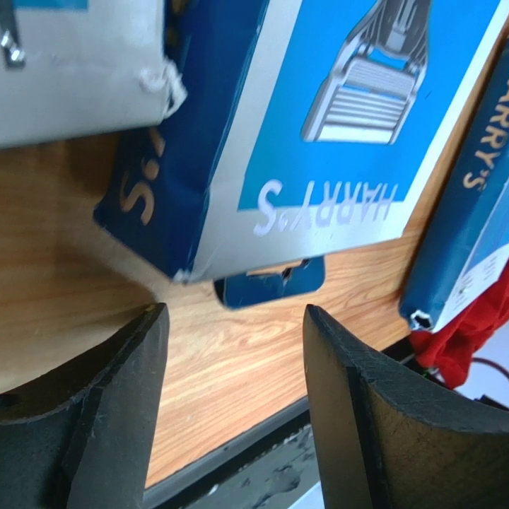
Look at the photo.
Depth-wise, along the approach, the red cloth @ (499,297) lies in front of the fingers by 16.4 cm.
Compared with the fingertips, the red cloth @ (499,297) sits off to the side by 24.2 cm to the right.
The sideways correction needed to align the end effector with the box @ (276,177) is 0.9 cm to the right.
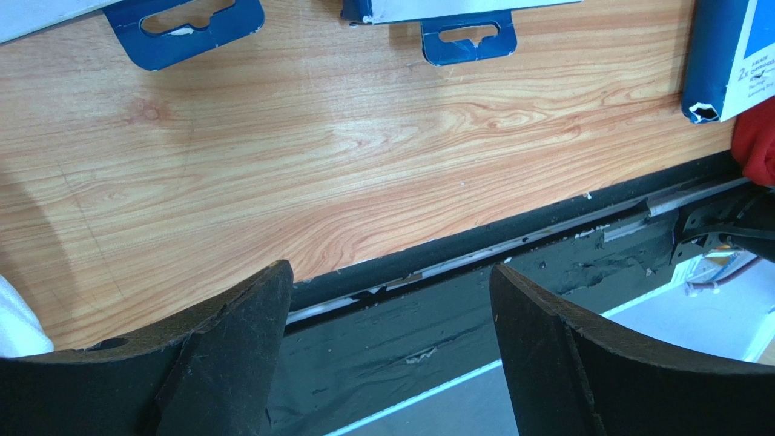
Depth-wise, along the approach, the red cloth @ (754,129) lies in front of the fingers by 19.8 cm.
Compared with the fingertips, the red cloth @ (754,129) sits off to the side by 31.1 cm to the right.
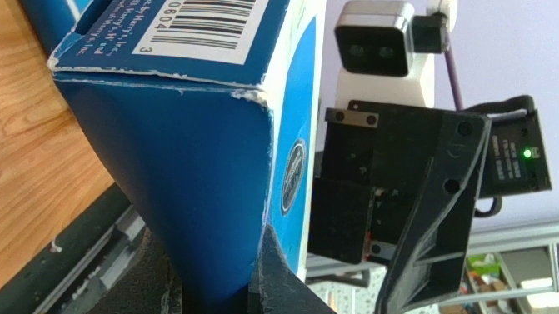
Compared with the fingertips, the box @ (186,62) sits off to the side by 0.4 cm to the left.
